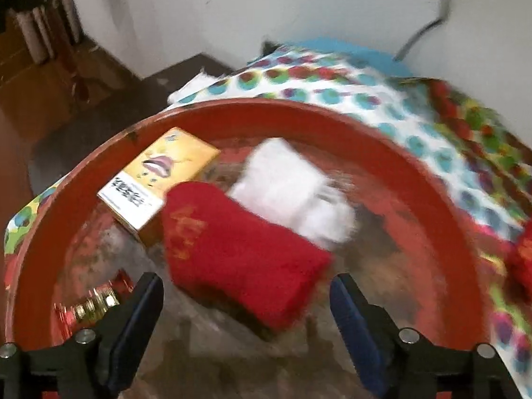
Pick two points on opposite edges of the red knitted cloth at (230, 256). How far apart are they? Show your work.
Real size ≈ 9.3 cm
Endpoints: (161, 216), (309, 302)
Size in pixels = √((309 - 161)² + (302 - 216)²) = 171 px
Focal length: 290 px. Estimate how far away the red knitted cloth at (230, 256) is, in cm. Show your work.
Distance = focal length · real size / size in pixels = 290 · 9.3 / 171 = 15.8 cm
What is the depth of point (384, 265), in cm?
19.0
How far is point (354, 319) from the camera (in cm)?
8.5
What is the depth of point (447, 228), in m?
0.17
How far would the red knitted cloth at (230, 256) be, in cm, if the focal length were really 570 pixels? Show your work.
Distance = focal length · real size / size in pixels = 570 · 9.3 / 171 = 31.0 cm
